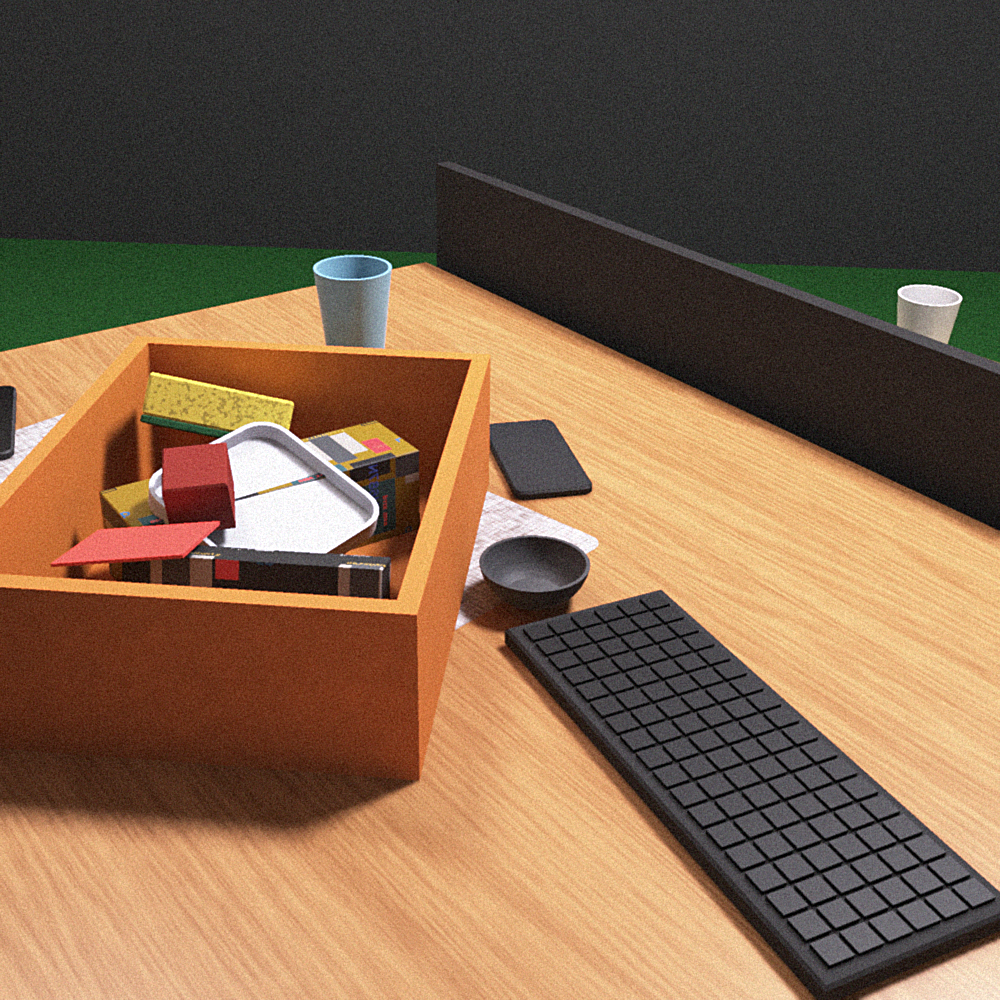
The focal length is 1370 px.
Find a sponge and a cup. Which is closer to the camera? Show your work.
Sponge: pixel (208, 407), depth: about 105.3 cm
Cup: pixel (353, 300), depth: about 133.5 cm
Comparison: 105.3 < 133.5
Closer to the camera: sponge
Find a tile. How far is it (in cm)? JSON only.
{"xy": [137, 544], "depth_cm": 87.9}
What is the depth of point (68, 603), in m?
0.80
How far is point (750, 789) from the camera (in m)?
0.81
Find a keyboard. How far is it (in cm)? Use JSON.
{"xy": [759, 796], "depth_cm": 80.1}
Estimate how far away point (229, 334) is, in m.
1.49
